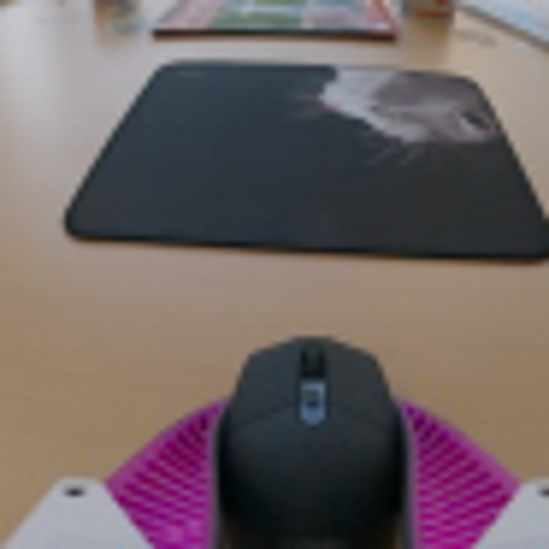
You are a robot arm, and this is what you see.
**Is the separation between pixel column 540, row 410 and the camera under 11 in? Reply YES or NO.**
YES

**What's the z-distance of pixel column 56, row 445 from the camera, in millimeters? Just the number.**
197

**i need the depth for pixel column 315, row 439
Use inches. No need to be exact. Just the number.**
5

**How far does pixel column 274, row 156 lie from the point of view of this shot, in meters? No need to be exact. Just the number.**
0.34

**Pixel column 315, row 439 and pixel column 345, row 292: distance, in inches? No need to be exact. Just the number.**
6

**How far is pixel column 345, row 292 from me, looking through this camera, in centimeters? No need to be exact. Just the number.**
26

